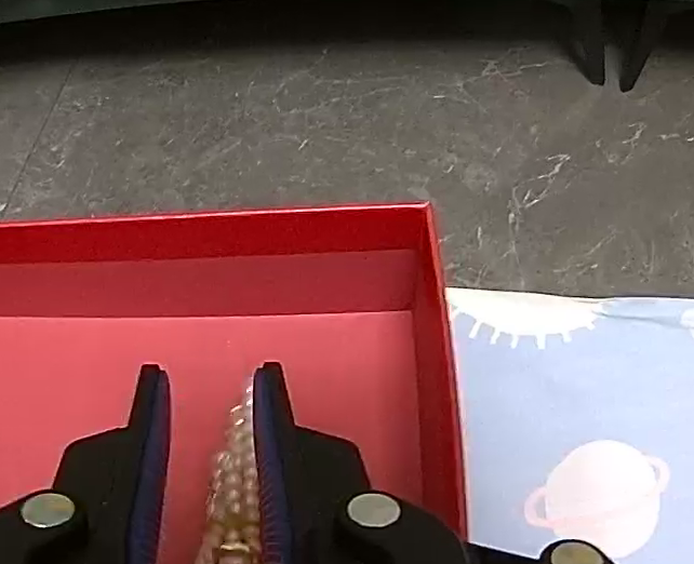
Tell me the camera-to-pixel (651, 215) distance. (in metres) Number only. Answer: 0.704
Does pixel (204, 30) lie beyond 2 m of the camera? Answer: No.
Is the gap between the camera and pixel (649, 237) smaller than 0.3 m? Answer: No.
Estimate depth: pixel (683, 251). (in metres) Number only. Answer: 0.678
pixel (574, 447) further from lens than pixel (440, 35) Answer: No.
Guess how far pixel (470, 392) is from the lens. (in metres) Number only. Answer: 0.189
